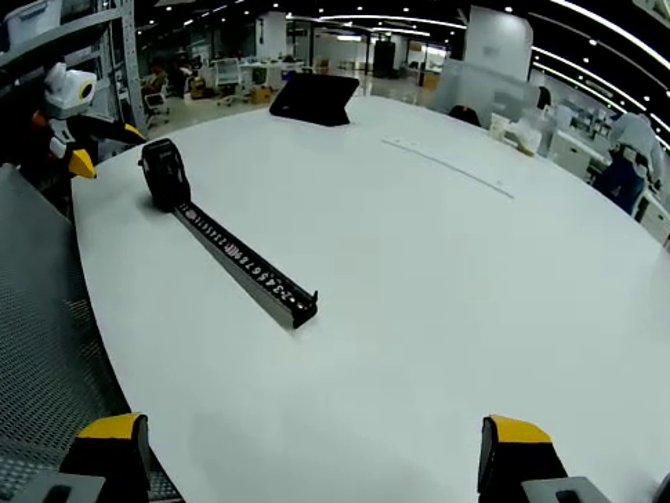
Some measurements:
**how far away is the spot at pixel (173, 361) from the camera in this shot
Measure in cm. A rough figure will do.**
Roughly 17cm.

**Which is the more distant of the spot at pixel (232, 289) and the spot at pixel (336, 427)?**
I think the spot at pixel (232, 289).

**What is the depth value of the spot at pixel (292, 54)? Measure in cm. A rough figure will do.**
I'd say 469cm.

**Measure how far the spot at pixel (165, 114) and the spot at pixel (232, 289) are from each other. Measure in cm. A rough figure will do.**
That's roughly 450cm.

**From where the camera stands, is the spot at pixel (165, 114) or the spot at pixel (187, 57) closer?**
Going with the spot at pixel (165, 114).

